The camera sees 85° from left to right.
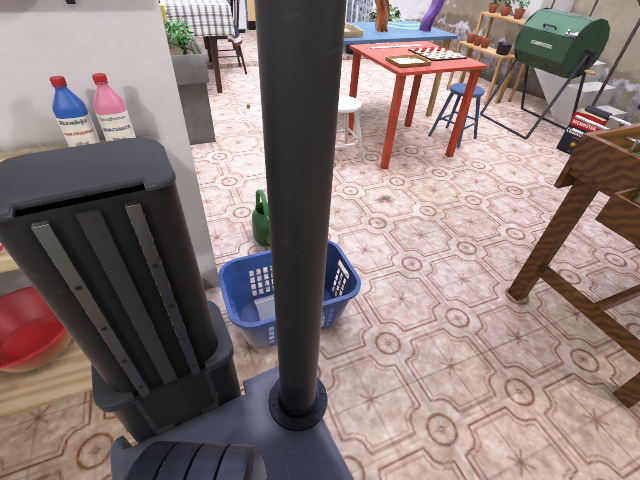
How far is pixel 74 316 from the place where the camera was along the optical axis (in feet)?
1.050

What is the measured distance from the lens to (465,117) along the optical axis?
2.783 meters

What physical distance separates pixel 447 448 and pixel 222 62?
5.123m

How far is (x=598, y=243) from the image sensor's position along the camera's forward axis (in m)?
2.215

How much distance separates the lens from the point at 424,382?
146.9 cm

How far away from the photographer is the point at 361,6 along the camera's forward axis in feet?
17.436

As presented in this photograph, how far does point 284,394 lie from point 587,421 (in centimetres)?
151.3

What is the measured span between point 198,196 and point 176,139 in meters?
0.257

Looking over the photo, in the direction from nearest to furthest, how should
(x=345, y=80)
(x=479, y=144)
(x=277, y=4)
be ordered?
1. (x=277, y=4)
2. (x=479, y=144)
3. (x=345, y=80)

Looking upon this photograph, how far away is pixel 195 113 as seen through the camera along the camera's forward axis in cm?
282.9

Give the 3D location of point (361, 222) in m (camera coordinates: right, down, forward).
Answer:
(0.270, -0.114, 2.269)

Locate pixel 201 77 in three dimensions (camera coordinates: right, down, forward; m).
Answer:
(-0.897, -1.230, 2.636)

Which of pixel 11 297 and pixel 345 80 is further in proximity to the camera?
pixel 345 80

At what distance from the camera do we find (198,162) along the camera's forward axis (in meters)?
2.753

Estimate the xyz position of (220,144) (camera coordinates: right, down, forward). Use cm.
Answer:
(-85.7, -82.2, 299.8)

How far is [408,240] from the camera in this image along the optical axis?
215.5 centimetres

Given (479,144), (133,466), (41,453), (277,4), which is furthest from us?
(479,144)

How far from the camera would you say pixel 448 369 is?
4.981ft

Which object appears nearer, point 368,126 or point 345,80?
point 368,126

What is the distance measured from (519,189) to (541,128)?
140.0cm

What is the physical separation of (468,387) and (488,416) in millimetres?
124

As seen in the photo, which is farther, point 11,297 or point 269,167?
point 11,297

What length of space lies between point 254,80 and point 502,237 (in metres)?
3.651
